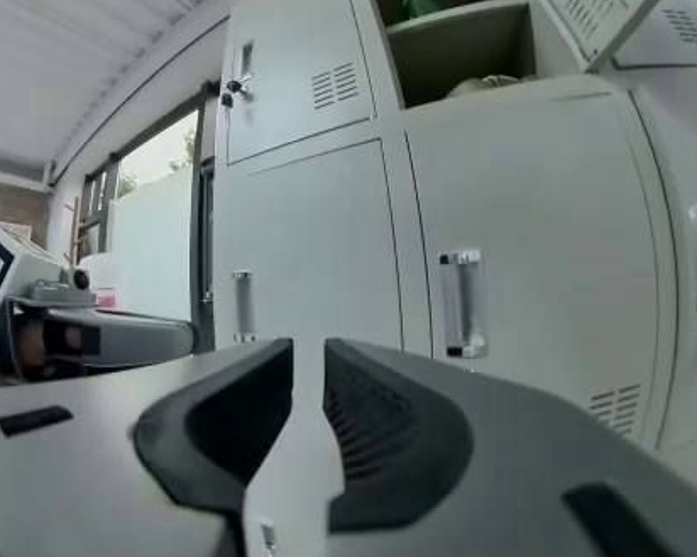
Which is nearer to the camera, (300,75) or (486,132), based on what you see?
(486,132)

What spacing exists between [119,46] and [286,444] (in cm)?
268.4

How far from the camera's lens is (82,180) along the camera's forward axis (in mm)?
2328

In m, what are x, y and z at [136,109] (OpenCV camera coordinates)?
(-1.921, -1.469, 1.496)

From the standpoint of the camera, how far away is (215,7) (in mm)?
857

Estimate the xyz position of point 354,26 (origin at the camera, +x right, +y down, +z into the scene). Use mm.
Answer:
(25, -377, 275)

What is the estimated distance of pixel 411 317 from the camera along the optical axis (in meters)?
0.284

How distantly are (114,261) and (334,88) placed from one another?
1.403m

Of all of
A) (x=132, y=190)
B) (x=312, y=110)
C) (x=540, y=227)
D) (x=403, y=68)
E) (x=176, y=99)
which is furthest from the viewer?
(x=132, y=190)

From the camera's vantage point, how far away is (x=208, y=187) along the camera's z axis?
1.413m

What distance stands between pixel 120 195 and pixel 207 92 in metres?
1.657

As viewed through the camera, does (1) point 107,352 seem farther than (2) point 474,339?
No

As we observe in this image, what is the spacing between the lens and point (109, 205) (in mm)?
2029

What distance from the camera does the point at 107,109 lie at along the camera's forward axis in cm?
141.3

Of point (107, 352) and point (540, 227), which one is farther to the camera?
point (540, 227)

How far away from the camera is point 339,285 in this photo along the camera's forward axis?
310mm

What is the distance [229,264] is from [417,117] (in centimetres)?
33.5

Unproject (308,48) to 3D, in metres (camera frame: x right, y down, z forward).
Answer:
(-0.052, -0.365, 0.302)

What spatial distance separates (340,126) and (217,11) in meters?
1.677

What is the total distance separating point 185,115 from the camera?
1.597m

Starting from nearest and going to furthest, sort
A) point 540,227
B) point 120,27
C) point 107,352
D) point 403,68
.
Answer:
point 107,352 < point 540,227 < point 403,68 < point 120,27

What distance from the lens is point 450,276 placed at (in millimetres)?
268

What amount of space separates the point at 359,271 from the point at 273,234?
132 millimetres
